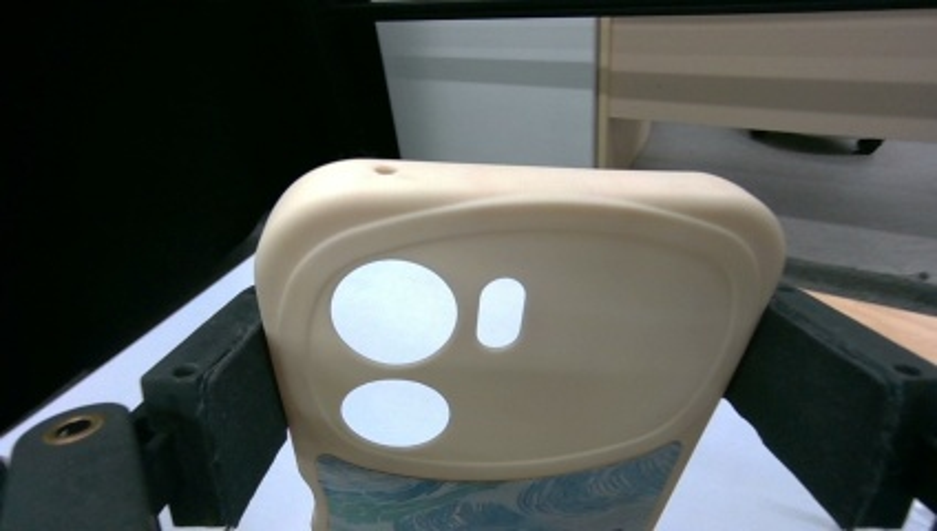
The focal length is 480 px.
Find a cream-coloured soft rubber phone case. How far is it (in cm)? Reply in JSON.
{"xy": [635, 255], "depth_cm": 6.8}
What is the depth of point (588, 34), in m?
1.283
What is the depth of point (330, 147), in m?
1.614
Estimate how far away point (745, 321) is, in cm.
7.5
